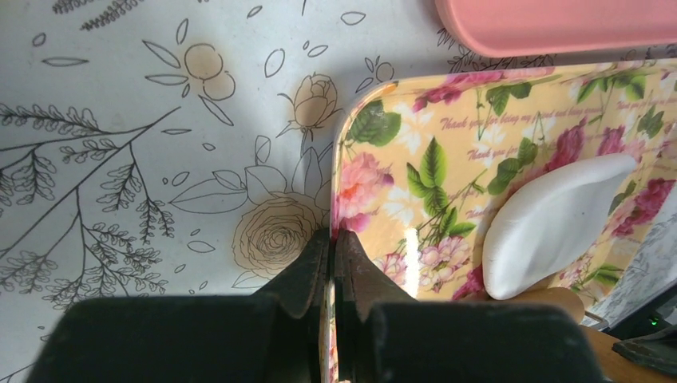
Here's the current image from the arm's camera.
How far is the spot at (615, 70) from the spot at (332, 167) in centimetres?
15.7 cm.
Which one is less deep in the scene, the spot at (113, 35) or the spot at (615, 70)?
The spot at (113, 35).
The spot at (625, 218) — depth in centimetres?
28.7 cm.
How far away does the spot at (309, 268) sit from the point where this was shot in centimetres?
9.6 cm.
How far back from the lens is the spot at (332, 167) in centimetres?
13.7 cm.
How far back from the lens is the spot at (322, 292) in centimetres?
8.0 cm.
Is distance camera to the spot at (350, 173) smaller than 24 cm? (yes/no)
Yes.
